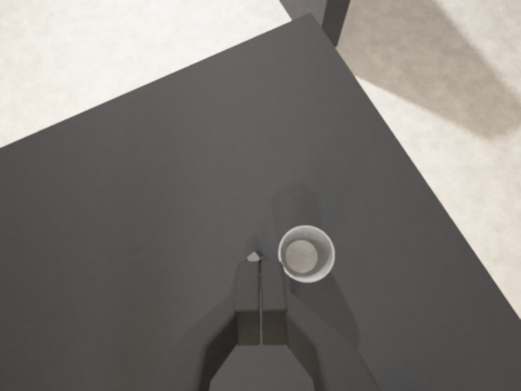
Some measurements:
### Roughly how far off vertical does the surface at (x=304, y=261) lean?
Approx. 90°.

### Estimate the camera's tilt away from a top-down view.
Approx. 15°.

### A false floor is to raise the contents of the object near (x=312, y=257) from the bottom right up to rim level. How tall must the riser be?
Approx. 6.2 centimetres.

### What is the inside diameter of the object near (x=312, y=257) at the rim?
Approx. 6.8 centimetres.

